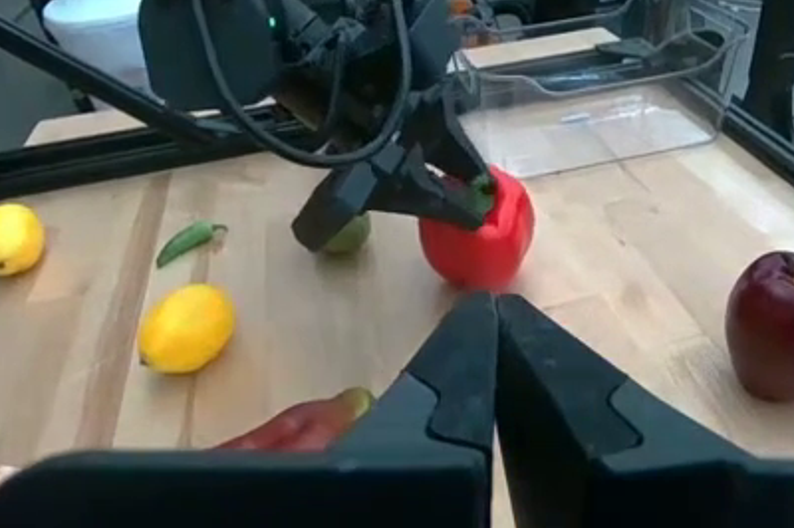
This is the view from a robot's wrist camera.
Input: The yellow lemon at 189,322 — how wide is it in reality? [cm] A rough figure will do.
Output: Looks like 6 cm.
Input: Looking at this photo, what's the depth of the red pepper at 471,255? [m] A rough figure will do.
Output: That's 0.42 m.
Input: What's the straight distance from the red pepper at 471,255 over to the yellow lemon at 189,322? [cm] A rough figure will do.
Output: Best guess: 18 cm.
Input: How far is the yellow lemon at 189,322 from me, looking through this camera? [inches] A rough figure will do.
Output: I'd say 16 in.
